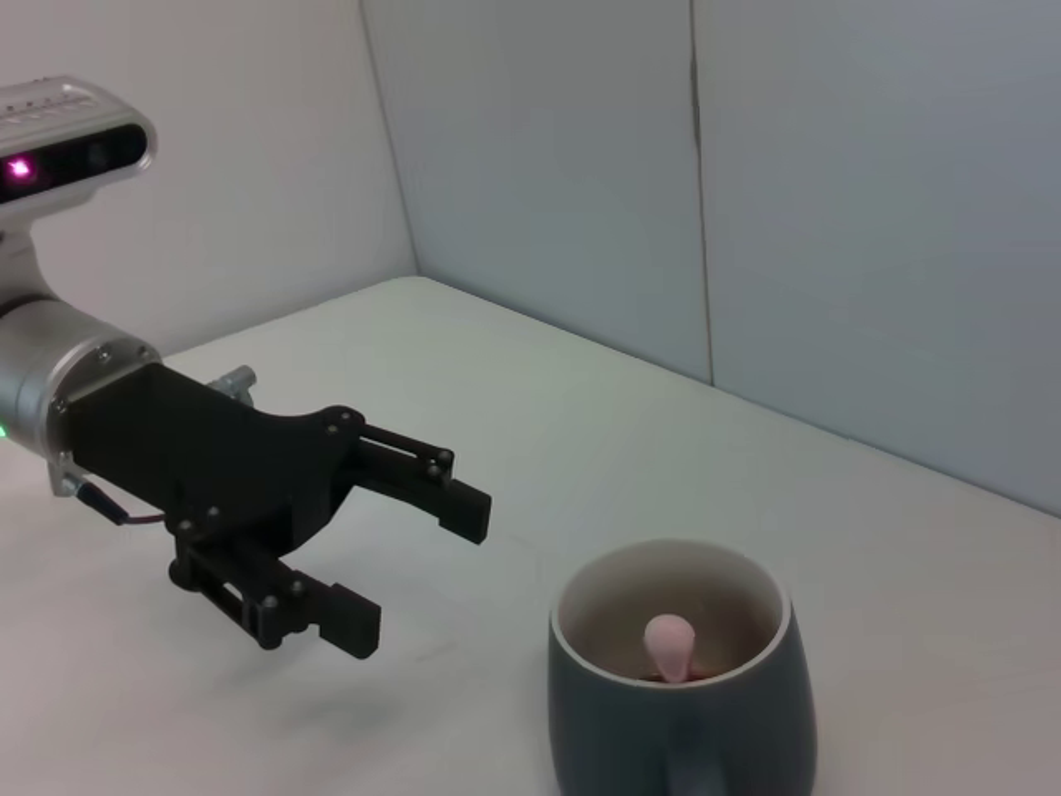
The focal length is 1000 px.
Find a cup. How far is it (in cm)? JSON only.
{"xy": [682, 685], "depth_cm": 30.2}
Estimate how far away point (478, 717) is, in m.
0.41
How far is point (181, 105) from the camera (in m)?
0.78
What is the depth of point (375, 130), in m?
0.87
